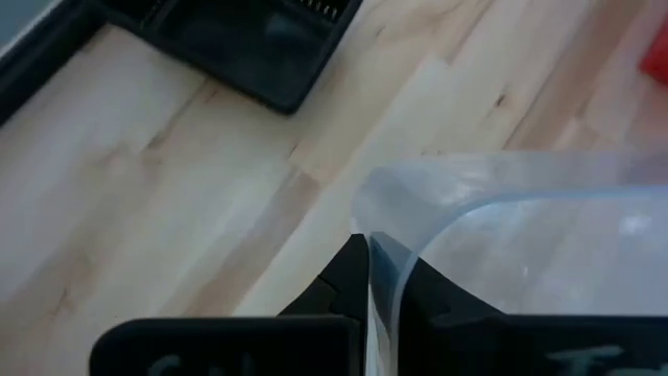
Point (407, 174) sits 27.0 cm from the camera.
The real-world distance between point (467, 219) and point (604, 197) is approximately 12.3 cm.
Relative to the camera, point (227, 121) sits at a depth of 26.8 cm.
Taking depth into account, point (334, 118) and point (406, 109) are 6.1 cm apart.
